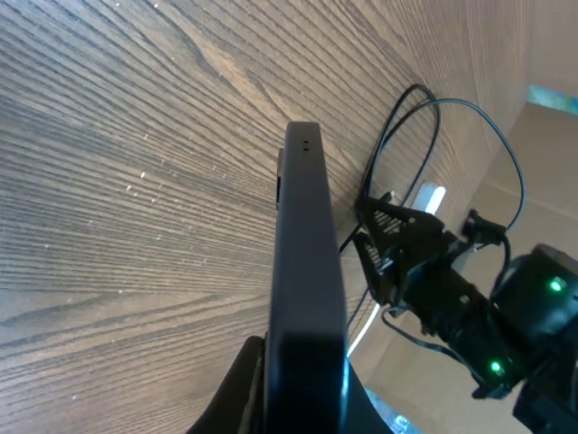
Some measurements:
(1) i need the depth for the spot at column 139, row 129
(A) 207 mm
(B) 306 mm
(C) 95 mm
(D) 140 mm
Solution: A
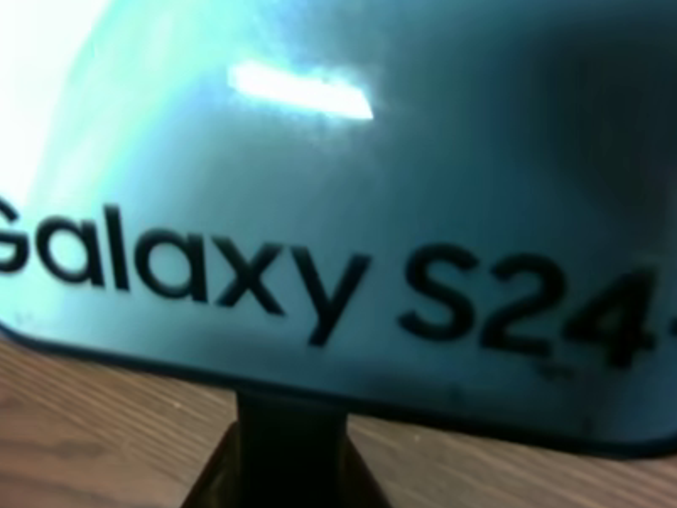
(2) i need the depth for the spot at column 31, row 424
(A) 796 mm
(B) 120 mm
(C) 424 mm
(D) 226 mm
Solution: D
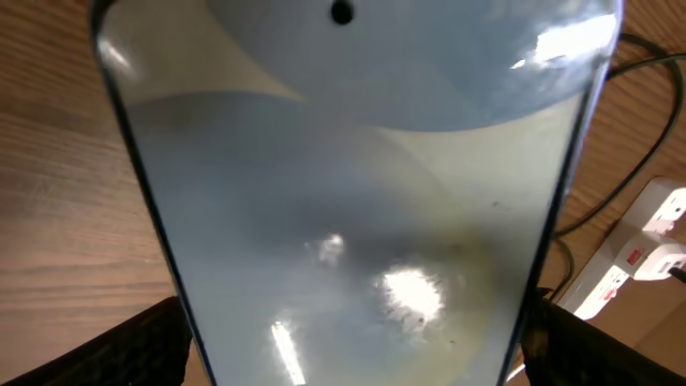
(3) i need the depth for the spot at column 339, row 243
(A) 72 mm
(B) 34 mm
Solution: A
